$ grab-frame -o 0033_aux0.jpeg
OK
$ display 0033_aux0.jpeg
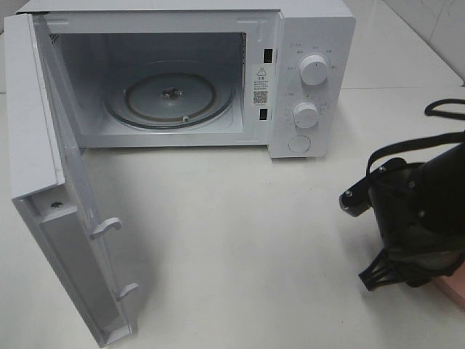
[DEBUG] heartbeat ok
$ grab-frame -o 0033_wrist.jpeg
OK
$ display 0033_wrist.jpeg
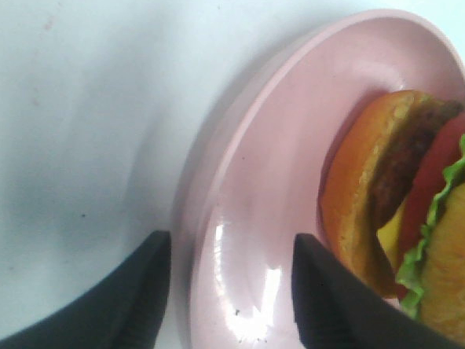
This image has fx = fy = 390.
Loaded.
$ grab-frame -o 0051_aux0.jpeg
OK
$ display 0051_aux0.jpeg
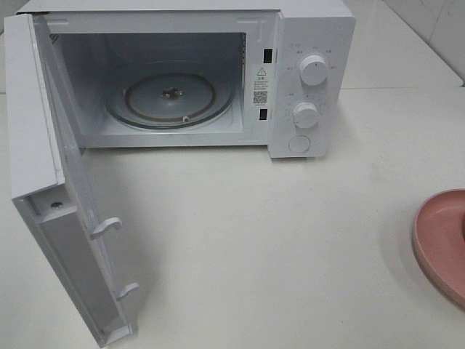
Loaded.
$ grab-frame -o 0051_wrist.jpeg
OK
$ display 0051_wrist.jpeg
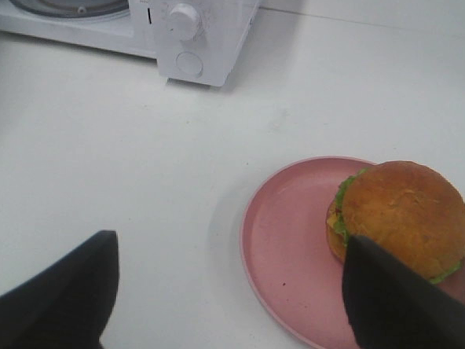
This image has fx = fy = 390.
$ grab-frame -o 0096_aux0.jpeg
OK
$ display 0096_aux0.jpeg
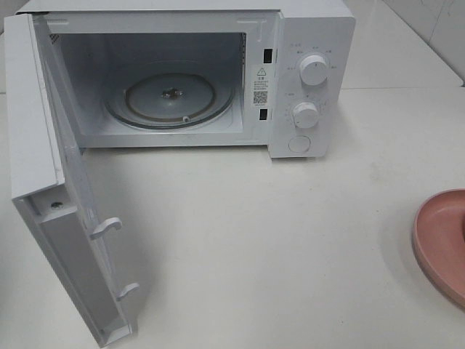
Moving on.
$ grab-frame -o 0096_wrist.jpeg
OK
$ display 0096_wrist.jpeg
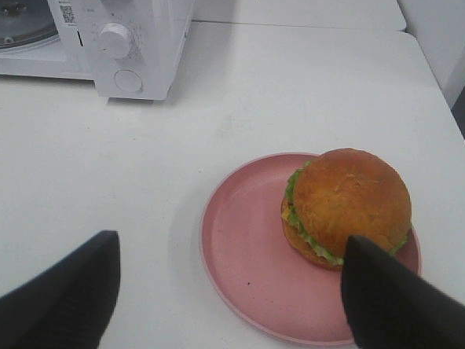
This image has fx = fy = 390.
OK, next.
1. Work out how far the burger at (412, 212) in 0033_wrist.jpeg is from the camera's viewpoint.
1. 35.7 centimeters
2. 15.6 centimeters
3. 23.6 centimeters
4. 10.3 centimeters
2
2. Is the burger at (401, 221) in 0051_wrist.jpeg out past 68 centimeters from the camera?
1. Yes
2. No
2
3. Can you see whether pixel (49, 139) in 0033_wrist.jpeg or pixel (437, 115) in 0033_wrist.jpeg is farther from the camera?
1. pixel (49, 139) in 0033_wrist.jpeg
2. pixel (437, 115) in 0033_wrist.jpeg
2
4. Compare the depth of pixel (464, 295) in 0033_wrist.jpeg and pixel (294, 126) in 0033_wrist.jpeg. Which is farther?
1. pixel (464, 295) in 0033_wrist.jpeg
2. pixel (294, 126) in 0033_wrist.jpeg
2
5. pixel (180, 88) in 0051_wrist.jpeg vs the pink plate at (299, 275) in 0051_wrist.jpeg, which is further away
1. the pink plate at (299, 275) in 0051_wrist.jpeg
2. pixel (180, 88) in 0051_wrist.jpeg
2
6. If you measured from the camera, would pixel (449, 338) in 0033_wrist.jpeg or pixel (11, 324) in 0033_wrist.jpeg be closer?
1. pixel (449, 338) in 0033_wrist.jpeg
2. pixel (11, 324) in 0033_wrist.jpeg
1
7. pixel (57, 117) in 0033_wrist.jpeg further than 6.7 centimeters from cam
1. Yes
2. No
1
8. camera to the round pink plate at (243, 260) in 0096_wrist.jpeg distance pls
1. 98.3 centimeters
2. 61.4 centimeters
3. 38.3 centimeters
3
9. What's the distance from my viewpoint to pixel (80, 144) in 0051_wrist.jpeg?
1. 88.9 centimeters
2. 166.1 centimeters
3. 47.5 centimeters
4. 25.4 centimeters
3
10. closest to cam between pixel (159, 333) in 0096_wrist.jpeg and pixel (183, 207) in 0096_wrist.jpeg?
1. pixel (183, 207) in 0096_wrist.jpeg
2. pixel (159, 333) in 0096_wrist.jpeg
2
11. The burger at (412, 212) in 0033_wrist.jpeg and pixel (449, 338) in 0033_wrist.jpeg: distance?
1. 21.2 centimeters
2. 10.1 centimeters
2
